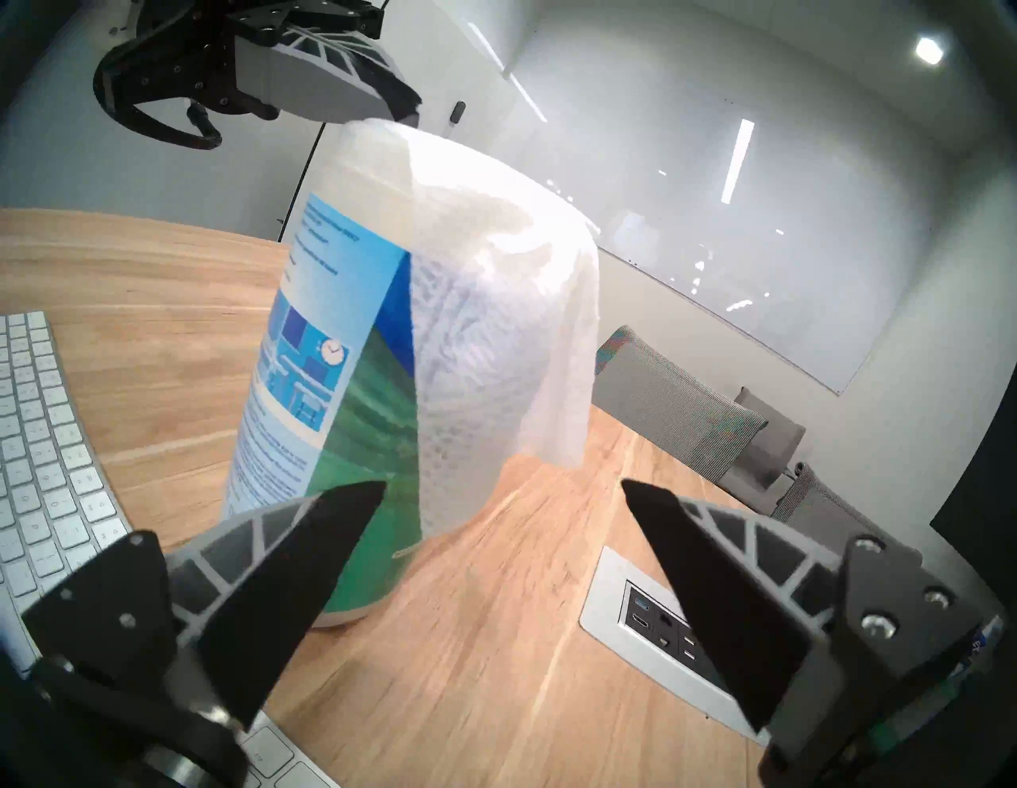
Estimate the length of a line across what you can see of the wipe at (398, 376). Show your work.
Actual size ≈ 12.5 cm
Edges: (262, 343), (587, 422)
Size in pixels = √((587 − 262)² + (422 − 343)²) = 334 px
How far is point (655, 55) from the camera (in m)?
2.179
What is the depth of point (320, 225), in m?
0.116
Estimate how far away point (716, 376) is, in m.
2.263
